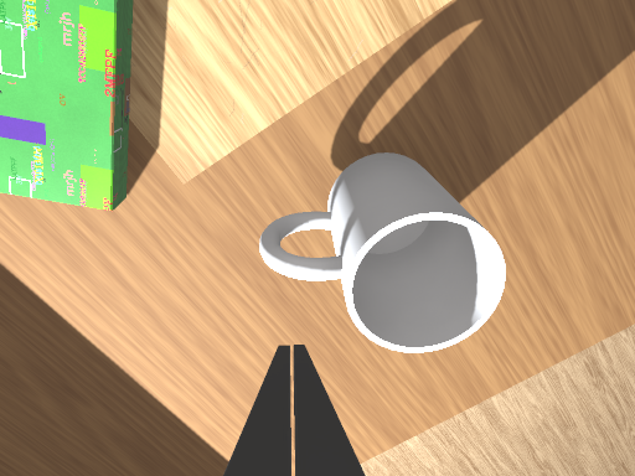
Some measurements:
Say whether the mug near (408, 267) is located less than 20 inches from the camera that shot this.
Yes
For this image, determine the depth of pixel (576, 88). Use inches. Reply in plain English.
Somewhere near 9.4 inches.
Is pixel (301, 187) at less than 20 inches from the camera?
Yes
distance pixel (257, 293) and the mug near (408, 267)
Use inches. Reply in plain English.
Best guess: 3.9 inches.
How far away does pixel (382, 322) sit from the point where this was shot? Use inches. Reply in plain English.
Roughly 7.9 inches.
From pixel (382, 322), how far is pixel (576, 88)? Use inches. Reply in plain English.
I'd say 6.6 inches.
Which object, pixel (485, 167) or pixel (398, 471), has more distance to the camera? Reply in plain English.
Pixel (398, 471) is farther.
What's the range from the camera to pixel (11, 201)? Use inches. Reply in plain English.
Pixel (11, 201) sits about 9.8 inches away.
